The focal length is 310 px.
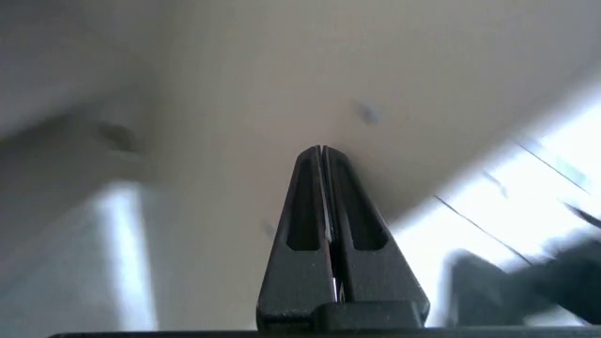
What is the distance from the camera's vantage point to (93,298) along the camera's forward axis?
56.2cm

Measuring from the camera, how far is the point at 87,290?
56.2 cm

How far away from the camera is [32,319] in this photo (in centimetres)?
51.5

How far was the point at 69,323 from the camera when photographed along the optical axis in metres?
0.532

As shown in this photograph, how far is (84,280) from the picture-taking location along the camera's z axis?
0.565 metres

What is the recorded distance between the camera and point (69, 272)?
1.829 ft

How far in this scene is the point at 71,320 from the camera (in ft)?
1.758

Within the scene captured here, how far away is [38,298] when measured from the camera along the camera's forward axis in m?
0.531
